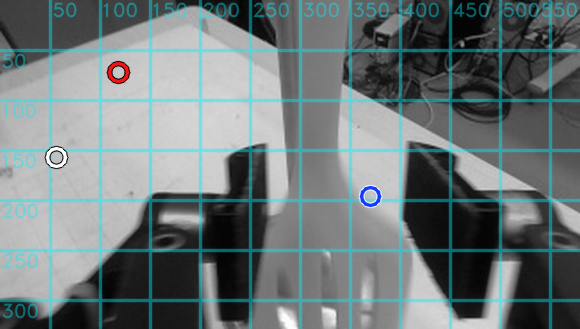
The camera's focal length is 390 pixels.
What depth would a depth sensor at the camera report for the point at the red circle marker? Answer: approximately 22.5 in
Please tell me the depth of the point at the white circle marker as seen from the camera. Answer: approximately 17.5 in
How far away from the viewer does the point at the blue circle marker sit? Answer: approximately 15.0 in
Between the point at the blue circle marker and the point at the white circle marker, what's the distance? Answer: approximately 14.0 in
